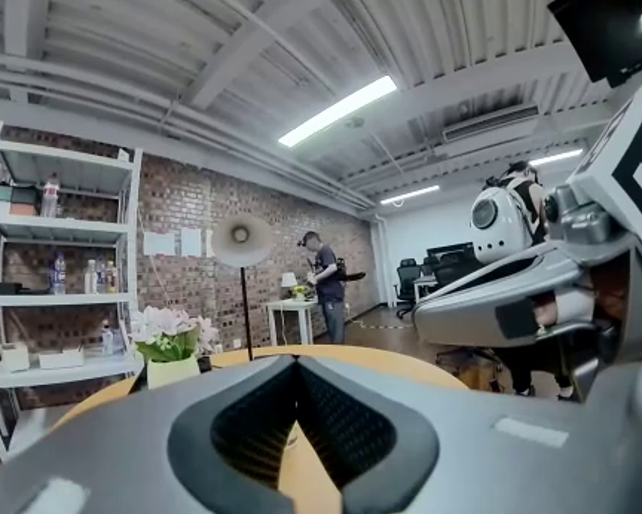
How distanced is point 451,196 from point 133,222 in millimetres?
5431

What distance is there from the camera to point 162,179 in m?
1.753

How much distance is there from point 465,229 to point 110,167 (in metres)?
5.724

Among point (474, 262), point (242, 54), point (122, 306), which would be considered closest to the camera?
point (242, 54)

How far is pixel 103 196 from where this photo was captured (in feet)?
4.155

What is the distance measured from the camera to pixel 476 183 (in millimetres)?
4162

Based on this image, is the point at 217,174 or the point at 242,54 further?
the point at 217,174

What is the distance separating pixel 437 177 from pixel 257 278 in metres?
4.386

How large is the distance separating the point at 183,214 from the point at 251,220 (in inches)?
75.13

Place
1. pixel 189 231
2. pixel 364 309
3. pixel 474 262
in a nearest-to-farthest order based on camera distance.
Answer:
pixel 189 231, pixel 474 262, pixel 364 309

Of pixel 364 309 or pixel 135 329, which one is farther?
pixel 364 309

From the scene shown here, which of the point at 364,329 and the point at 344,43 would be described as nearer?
the point at 344,43

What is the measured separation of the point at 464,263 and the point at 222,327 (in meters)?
2.722

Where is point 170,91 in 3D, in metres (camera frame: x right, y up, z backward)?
(-1.441, 1.646, -1.573)

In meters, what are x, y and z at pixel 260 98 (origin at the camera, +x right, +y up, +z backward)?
(-0.602, 1.693, -2.007)

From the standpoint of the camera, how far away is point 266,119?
2.353 metres

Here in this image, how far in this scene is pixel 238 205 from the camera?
2.513m

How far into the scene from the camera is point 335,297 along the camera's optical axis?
8.561 ft

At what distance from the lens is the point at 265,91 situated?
1.915 m

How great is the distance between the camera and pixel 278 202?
3.128 m

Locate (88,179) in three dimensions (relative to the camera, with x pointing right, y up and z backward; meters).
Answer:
(-1.601, 0.538, -1.015)

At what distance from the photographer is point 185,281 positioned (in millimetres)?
1852

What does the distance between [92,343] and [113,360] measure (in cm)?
49.4
